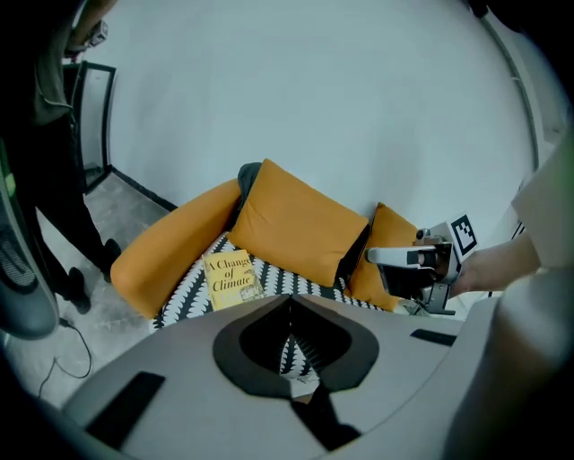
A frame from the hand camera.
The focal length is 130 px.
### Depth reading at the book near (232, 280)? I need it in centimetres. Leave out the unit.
39.1

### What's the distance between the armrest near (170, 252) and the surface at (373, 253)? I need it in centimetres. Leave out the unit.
44.2

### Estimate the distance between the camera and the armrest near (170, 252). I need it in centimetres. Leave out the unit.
28.1

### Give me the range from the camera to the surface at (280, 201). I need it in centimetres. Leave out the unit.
51.3

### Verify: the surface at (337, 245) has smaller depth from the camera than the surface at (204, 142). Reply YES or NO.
YES

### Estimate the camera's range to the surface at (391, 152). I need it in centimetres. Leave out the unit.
55.1

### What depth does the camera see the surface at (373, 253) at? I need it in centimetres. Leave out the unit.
18.9

